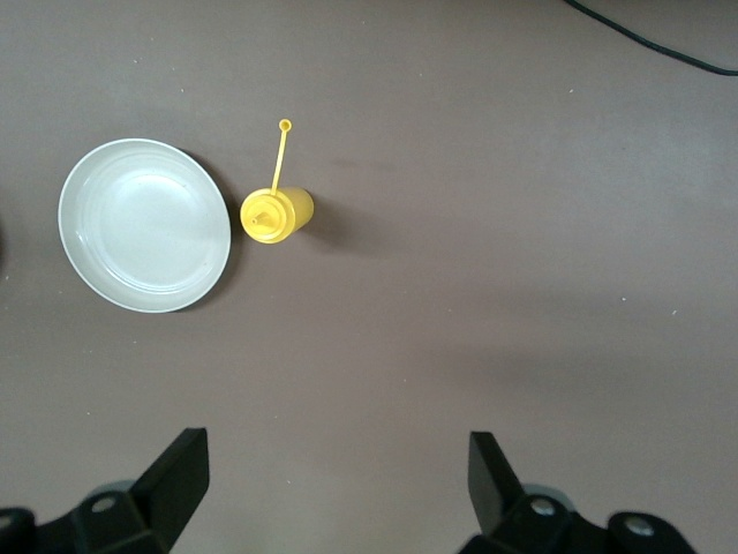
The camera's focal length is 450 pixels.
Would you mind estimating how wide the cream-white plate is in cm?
19.7
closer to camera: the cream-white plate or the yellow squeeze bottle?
yellow squeeze bottle
